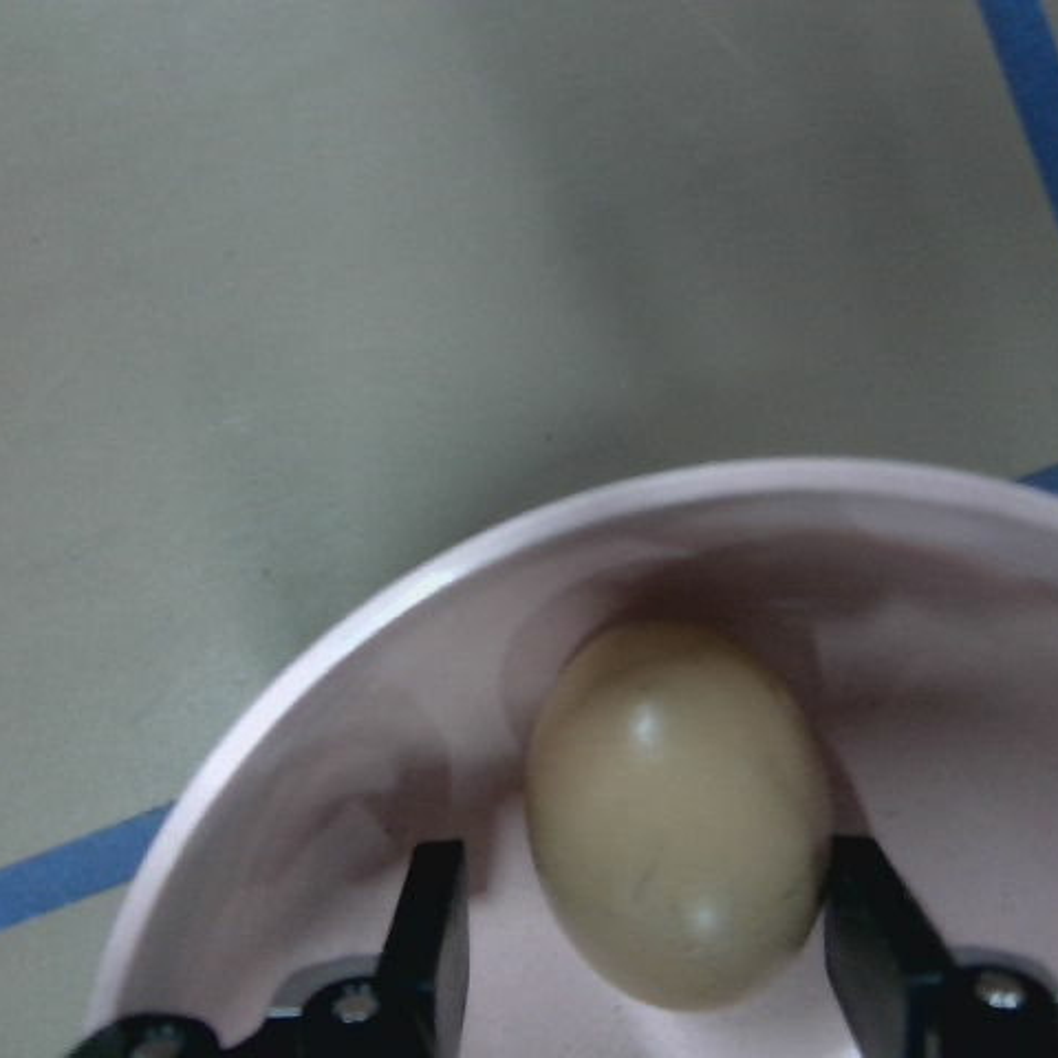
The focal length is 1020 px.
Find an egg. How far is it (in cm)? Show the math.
Location: (679, 814)
Edge pixels: (679, 624), (679, 1010)
Span in the image = 1010 - 624 = 386 px
True span ~ 5.4 cm
Depth = focal length * true span / span in the image = 1020 * 5.4 / 386 = 14.3 cm
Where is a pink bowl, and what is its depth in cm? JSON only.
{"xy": [1043, 664], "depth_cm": 16.0}
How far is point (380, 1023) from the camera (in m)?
0.107
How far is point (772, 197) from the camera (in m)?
0.170
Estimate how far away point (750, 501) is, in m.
0.159
